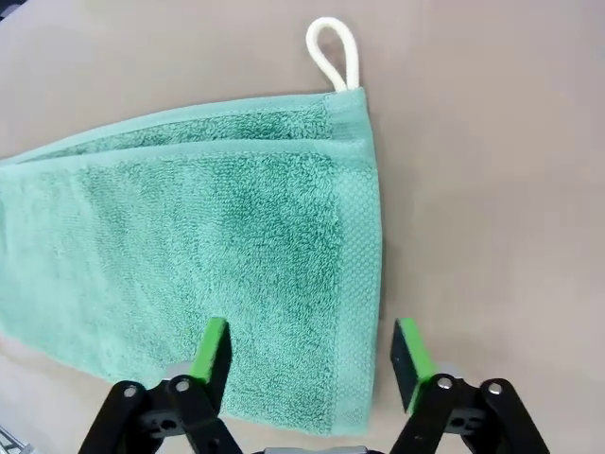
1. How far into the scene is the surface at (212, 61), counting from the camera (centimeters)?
It's about 14.6 centimeters away.
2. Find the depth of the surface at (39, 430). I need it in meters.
About 0.361 meters.
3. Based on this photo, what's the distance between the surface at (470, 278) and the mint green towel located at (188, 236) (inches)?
Estimated: 5.6 inches.
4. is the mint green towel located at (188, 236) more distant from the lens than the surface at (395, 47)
Yep
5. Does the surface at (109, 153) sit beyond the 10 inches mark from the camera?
Nope
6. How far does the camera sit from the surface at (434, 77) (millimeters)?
Maybe 129 millimeters.
